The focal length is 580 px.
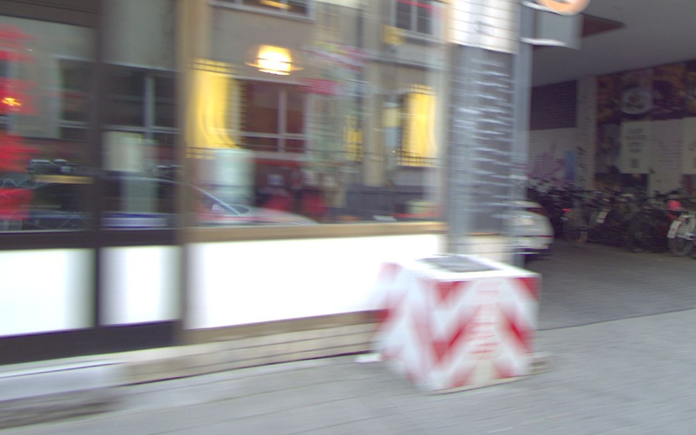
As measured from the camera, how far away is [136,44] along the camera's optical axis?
502cm

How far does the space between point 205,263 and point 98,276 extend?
638 mm

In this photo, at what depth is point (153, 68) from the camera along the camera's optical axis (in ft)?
16.1

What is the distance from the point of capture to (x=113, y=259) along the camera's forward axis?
12.7ft

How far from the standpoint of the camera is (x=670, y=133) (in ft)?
40.5

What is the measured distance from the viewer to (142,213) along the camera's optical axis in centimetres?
436

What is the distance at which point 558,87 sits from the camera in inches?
609

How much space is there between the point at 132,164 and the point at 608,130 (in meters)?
12.8

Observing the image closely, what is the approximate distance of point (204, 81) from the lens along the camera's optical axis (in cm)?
443

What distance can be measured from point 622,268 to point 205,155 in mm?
6606

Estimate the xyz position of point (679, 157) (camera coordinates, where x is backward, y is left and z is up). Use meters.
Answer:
(-12.16, -7.34, 1.27)

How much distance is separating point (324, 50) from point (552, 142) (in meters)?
12.8

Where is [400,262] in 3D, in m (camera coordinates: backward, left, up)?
(-4.30, -0.39, -0.32)

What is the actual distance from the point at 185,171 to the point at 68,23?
1088 millimetres

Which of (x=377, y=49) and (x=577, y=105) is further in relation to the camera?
(x=577, y=105)

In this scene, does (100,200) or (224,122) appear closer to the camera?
(100,200)

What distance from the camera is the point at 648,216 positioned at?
10654 mm

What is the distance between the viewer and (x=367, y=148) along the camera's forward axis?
7201 mm

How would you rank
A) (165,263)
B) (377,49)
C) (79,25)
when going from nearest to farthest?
1. (79,25)
2. (165,263)
3. (377,49)

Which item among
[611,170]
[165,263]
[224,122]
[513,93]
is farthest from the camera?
[611,170]

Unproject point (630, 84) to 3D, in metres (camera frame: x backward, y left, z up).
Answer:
(-13.27, -6.81, 3.08)

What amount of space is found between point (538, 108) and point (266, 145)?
10097 mm

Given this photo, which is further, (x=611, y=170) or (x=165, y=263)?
(x=611, y=170)
